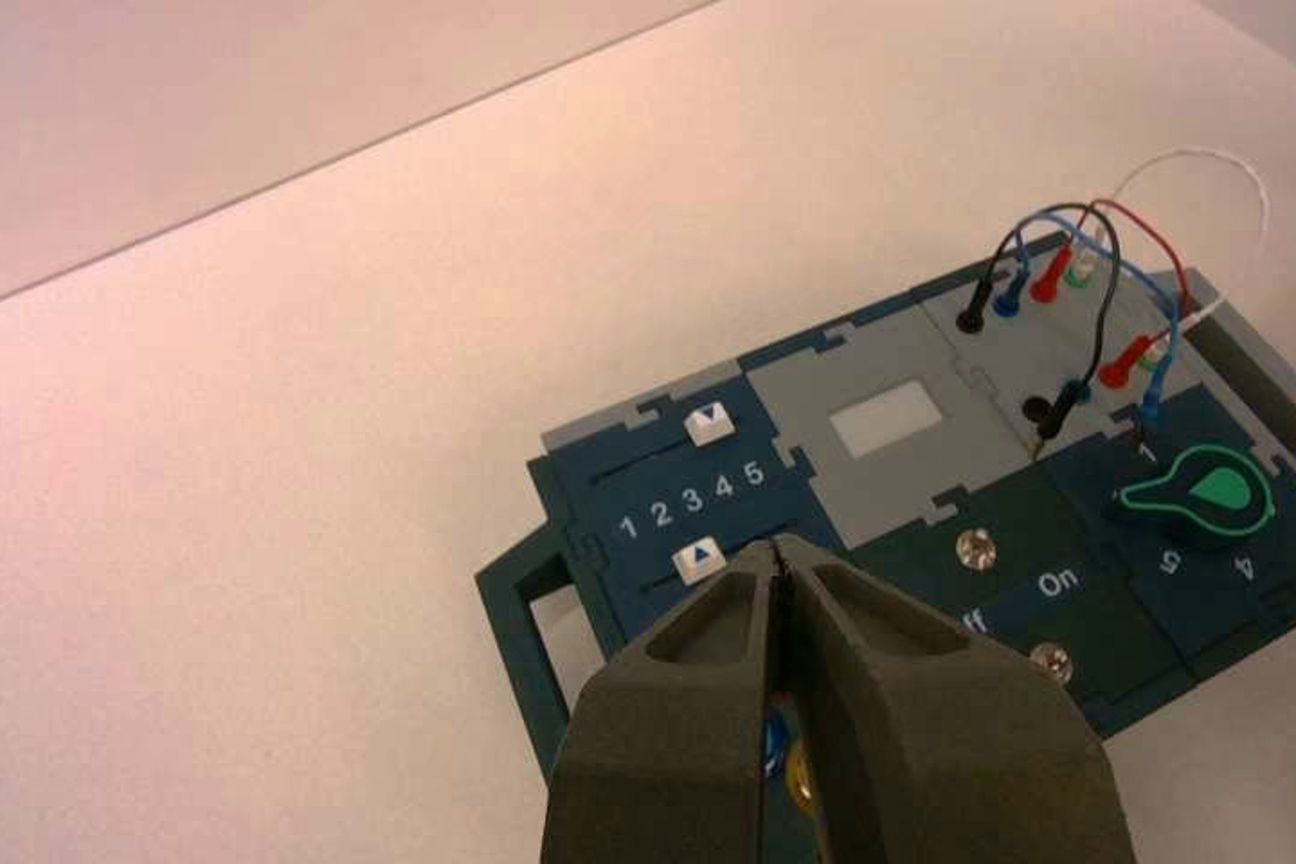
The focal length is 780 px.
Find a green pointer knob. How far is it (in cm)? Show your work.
Pixel: (1210, 495)
Endpoints: (1174, 462), (1221, 541)
Apparent size = √((1221 - 1174)² + (541 - 462)²) = 92 px
Real size ≈ 3.7 cm
Distance = focal length · real size / apparent size = 780 · 3.7 / 92 = 31.4 cm
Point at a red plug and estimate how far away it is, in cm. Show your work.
Pixel: (1115, 373)
Endpoints: (1104, 384), (1151, 337)
Apparent size = √((1151 - 1104)² + (384 - 337)²) = 66 px
Real size ≈ 3.0 cm
Distance = focal length · real size / apparent size = 780 · 3.0 / 66 = 35.5 cm
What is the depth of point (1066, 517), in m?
0.342
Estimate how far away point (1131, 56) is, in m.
0.622
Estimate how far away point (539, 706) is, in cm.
30.3
